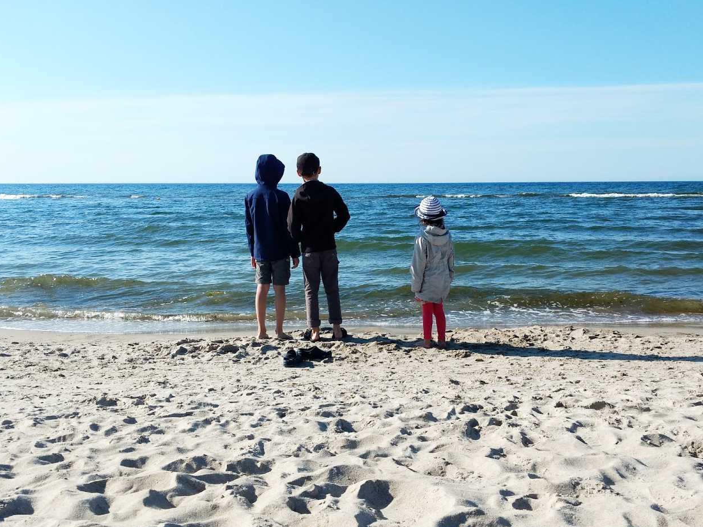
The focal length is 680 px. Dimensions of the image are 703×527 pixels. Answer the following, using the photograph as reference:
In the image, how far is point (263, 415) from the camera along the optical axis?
4.46 m

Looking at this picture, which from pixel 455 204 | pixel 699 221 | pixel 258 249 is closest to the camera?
pixel 258 249

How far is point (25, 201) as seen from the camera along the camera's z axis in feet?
164

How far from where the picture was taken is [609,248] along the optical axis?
1590cm

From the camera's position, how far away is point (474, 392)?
508 centimetres

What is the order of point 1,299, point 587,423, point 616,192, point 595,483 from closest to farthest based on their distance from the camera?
point 595,483 → point 587,423 → point 1,299 → point 616,192

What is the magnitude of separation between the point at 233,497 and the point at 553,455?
1711 mm

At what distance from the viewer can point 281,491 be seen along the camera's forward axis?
3161mm

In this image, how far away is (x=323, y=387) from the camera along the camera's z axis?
530cm

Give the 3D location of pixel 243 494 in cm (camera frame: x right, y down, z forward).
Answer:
(-50, 108, 313)

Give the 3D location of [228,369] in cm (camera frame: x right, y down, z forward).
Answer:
(-111, 96, 614)

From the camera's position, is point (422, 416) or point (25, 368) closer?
point (422, 416)

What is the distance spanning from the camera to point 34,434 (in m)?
4.03

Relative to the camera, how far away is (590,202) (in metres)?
39.3

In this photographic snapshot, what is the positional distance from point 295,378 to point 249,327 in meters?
3.48

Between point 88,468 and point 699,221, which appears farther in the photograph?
point 699,221

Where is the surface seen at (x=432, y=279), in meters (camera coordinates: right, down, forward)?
(0.84, 0.17, 7.02)

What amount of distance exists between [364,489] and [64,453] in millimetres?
1713

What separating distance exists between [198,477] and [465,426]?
5.43 ft

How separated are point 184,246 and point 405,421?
45.9 ft

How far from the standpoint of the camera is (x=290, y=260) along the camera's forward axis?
7.49m

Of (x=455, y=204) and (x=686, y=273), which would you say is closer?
(x=686, y=273)

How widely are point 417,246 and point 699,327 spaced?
4.43m
